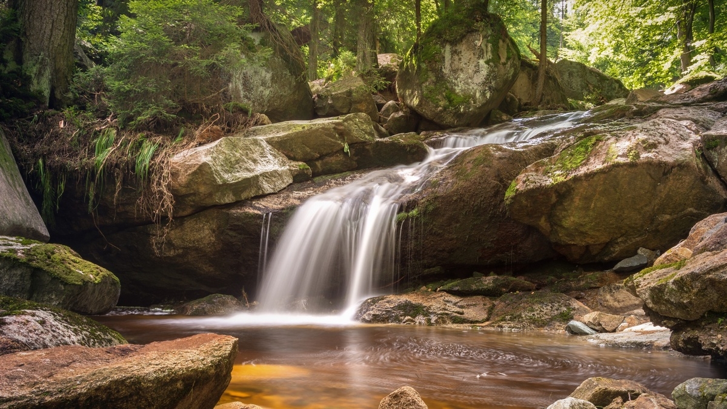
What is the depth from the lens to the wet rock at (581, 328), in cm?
587.9
